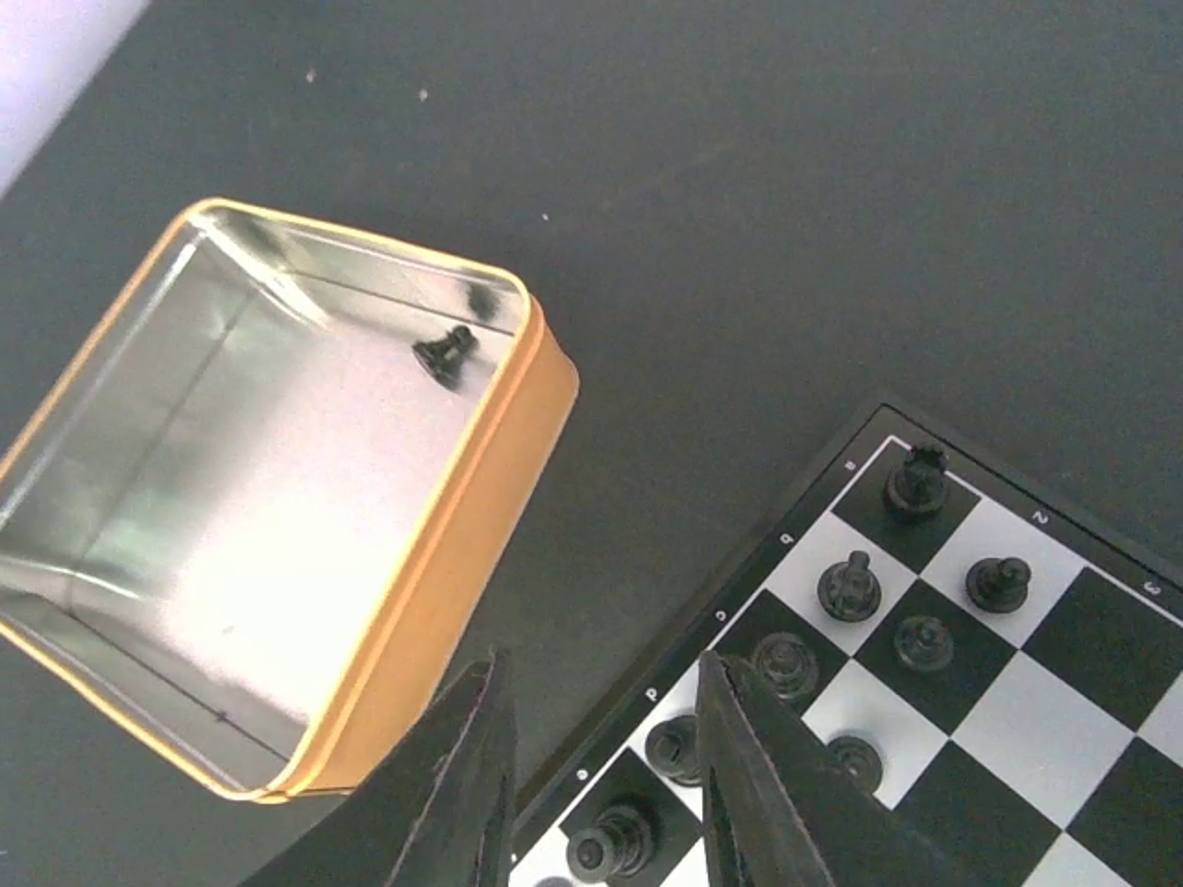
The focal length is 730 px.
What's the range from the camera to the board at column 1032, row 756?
18.8 centimeters

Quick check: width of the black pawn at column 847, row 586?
1.7 centimeters

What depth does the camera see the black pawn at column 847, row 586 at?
19.8 centimeters

